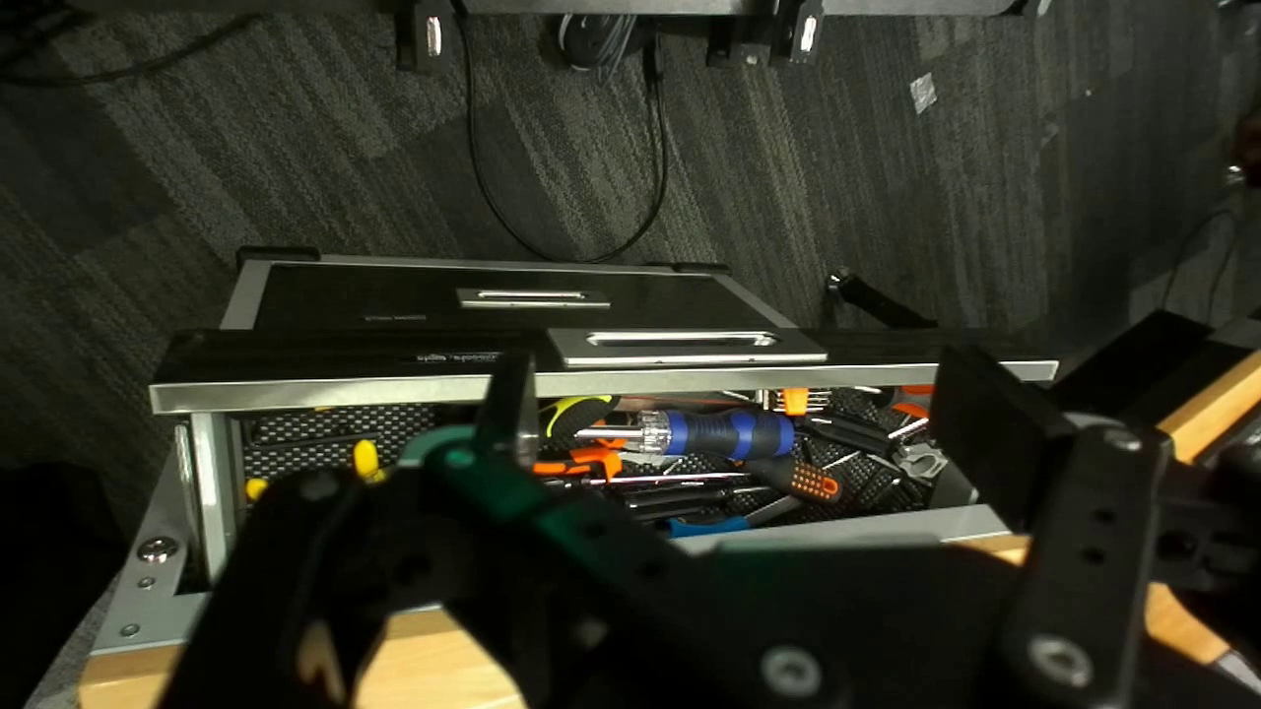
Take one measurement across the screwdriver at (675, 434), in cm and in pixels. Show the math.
True span ≈ 24.1 cm
Opposite edges: (575, 434), (793, 434)
Span in the image = 793 - 575 = 218 px
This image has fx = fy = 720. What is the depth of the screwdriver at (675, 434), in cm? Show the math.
Distance = focal length × true span / span in the image = 720 × 24.1 / 218 = 79.6 cm
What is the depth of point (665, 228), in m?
1.659
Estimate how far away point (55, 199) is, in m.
1.216
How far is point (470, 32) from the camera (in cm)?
138.5
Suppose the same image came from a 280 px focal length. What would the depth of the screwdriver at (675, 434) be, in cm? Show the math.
Distance = focal length × true span / span in the image = 280 × 24.1 / 218 = 31.0 cm
